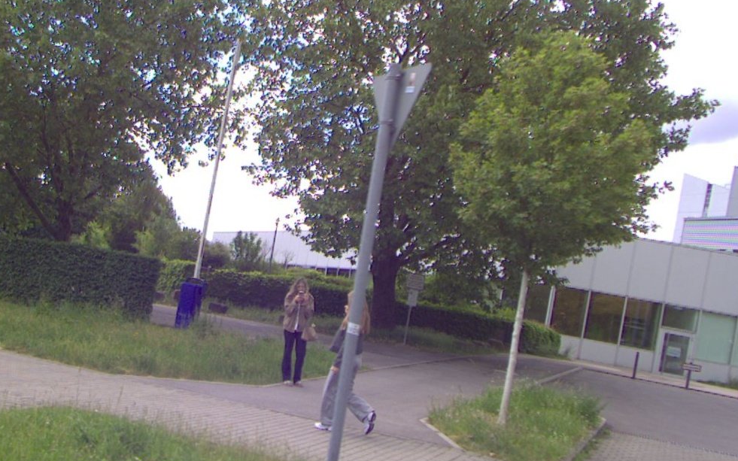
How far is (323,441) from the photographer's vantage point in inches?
305

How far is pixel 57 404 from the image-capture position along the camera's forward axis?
23.3 feet

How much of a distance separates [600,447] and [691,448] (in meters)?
2.36

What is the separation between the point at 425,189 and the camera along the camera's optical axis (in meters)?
21.6

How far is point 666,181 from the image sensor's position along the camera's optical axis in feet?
81.0

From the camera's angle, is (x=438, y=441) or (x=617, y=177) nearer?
(x=438, y=441)

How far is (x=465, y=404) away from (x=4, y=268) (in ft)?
39.5

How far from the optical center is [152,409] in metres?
8.03

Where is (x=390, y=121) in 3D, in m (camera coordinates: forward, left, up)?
(4.78, -0.12, 0.65)

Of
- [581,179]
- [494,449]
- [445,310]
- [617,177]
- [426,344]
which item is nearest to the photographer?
[494,449]

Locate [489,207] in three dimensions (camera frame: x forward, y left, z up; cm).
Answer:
(1086, -162, 28)

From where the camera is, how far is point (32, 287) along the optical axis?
1709 cm

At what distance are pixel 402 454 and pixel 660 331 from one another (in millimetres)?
31947

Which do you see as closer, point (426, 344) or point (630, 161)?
point (630, 161)

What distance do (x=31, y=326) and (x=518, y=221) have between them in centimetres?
860

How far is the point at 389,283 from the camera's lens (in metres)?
24.6

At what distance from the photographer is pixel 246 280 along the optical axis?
98.5 feet

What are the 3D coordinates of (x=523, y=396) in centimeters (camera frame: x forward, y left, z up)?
(1273, -251, -266)

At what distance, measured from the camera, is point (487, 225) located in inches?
437

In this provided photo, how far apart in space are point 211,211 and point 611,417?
31.3ft

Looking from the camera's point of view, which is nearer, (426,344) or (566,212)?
(566,212)

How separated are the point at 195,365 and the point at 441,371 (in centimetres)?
737

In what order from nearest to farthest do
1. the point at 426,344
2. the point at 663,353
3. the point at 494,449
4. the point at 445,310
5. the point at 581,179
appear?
the point at 494,449 < the point at 581,179 < the point at 426,344 < the point at 445,310 < the point at 663,353
